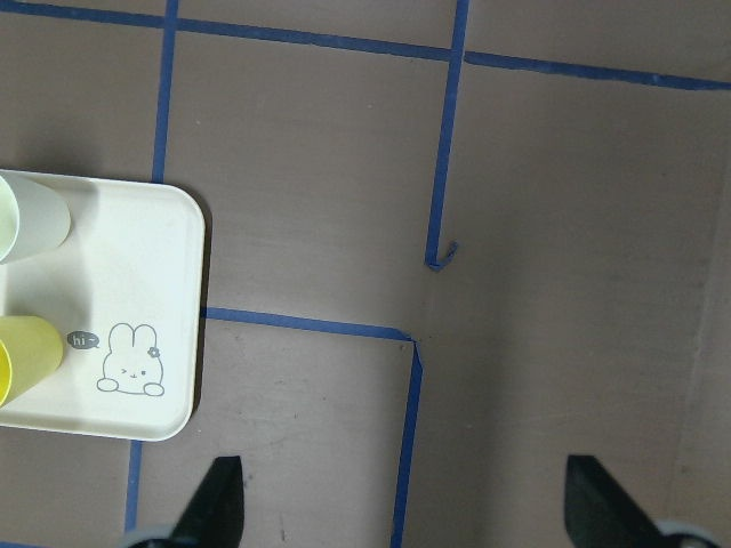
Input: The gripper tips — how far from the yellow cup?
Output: 37.8 centimeters
